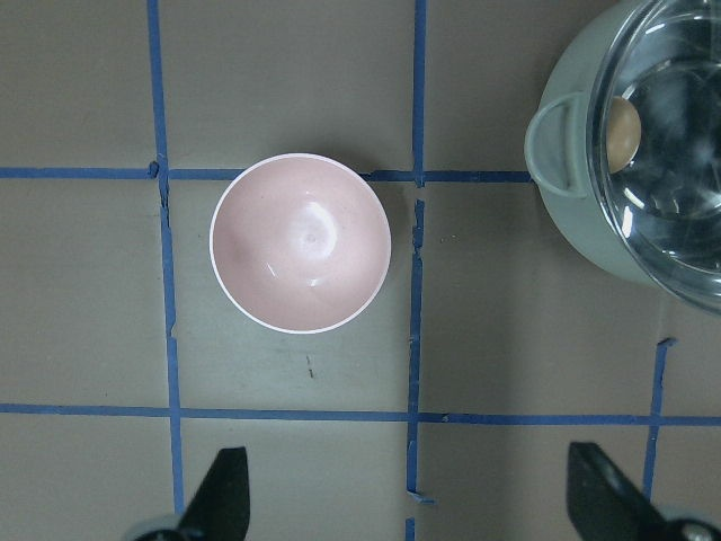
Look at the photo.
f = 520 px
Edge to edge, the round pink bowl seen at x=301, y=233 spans fifteen centimetres.
